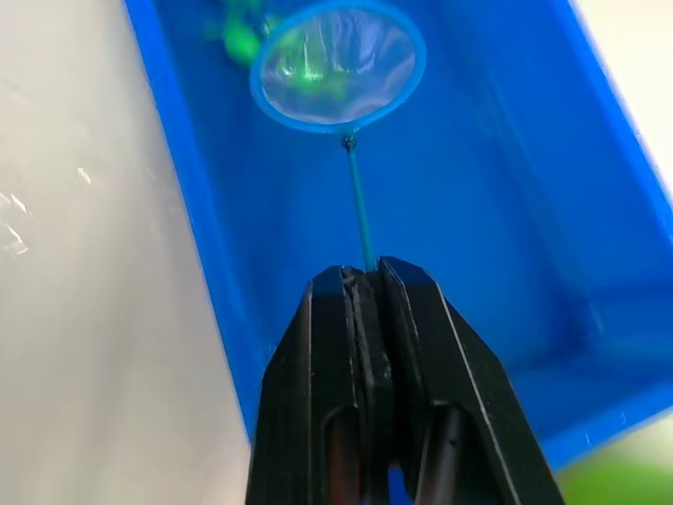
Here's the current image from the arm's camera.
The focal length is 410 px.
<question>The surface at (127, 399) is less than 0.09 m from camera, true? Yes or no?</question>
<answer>No.</answer>
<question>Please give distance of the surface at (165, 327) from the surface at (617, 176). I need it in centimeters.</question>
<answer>They're about 21.6 cm apart.</answer>
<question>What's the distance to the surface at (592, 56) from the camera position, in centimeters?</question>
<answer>17.2 cm.</answer>
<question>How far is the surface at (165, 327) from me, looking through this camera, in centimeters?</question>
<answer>It's about 20.2 cm away.</answer>
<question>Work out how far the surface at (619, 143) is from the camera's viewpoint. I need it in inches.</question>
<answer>The camera is 6.6 in from the surface at (619, 143).</answer>
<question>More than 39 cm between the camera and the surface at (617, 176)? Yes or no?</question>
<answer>No.</answer>
